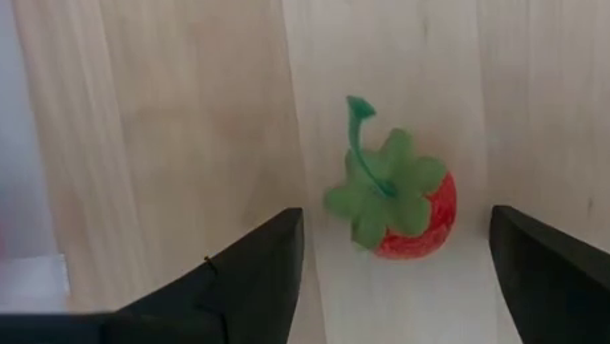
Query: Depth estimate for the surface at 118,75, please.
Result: 0.118 m
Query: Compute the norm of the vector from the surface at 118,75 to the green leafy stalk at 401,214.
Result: 0.083 m
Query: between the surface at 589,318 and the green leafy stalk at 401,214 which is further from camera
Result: the green leafy stalk at 401,214
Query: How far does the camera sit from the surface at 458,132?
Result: 0.105 m
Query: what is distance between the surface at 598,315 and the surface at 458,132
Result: 0.054 m
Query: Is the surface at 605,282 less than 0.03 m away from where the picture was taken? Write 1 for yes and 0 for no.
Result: 0
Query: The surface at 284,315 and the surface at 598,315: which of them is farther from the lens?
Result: the surface at 284,315
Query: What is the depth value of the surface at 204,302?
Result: 0.064 m
